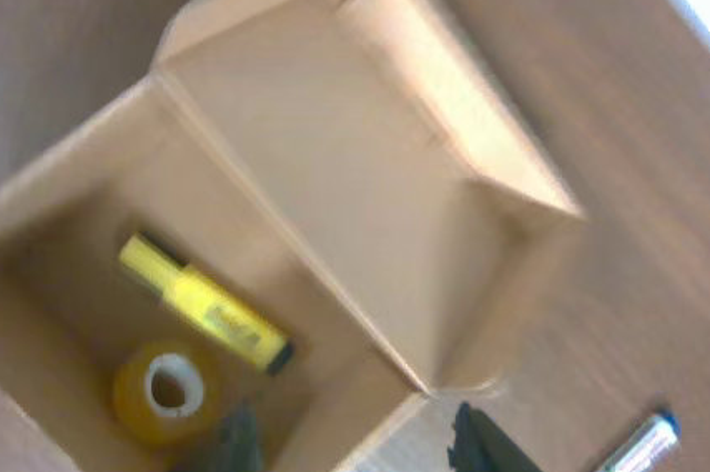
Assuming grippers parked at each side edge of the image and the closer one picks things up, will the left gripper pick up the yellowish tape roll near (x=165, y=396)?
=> yes
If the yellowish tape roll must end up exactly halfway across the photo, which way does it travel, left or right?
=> right
